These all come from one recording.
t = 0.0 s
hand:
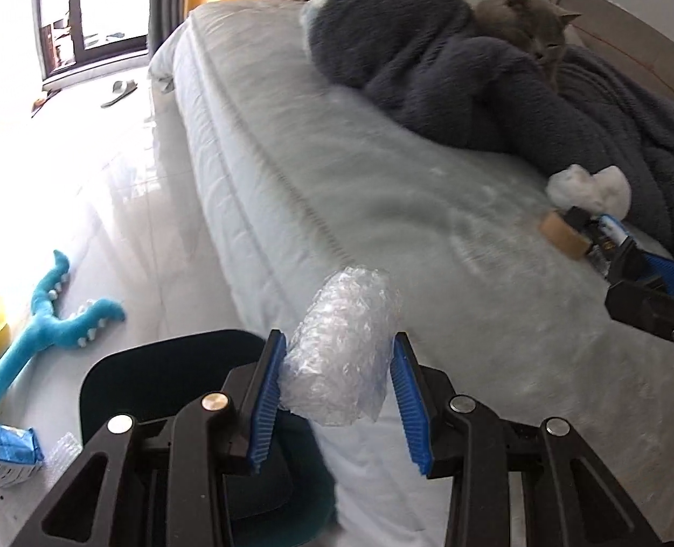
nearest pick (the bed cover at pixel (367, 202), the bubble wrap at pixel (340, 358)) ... The bubble wrap.
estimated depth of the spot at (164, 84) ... 976 mm.
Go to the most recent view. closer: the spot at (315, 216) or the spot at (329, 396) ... The spot at (329, 396).
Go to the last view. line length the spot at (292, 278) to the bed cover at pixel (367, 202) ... 74 mm.
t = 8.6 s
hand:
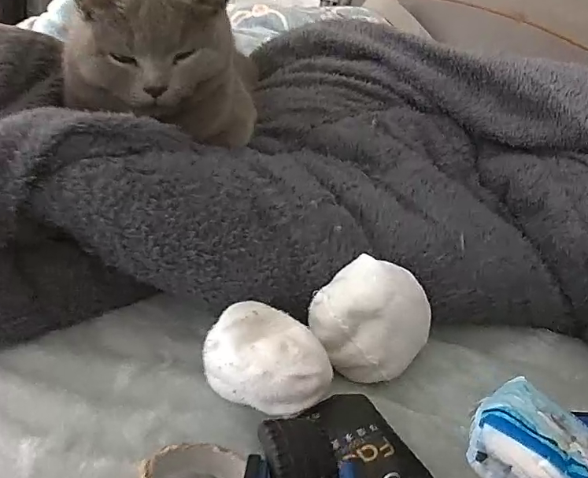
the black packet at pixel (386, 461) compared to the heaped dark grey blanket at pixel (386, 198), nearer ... The black packet.
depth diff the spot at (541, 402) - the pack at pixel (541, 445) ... 29 mm.
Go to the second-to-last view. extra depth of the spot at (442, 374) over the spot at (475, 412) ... 21 mm.
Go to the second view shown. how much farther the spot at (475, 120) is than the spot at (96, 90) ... 130 mm.
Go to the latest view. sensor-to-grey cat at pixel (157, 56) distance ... 265 mm.
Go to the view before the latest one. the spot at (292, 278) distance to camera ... 232 mm.
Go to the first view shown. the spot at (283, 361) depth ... 110 mm.
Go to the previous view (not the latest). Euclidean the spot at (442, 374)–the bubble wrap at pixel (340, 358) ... 33 mm.
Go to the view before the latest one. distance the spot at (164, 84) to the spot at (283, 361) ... 1304 mm.
